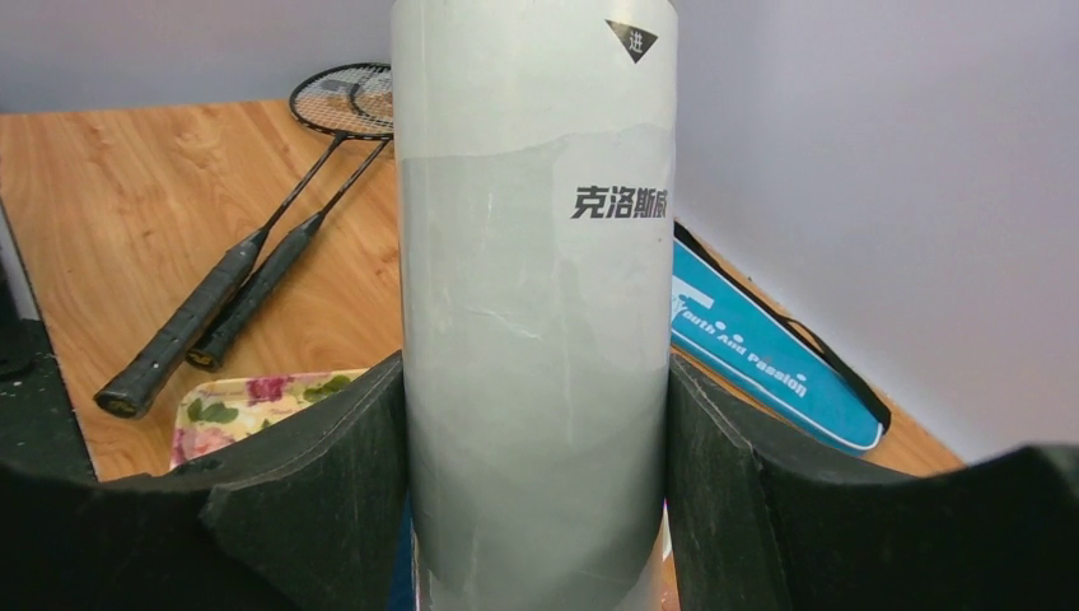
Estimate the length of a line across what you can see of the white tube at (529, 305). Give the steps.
Physical size ≈ 5.3 cm
Edge pixels: (403, 305), (669, 305)
Apparent size = 669 - 403 = 266 px
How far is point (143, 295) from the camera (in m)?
0.45
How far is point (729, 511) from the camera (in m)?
0.09
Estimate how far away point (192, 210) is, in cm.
53.2
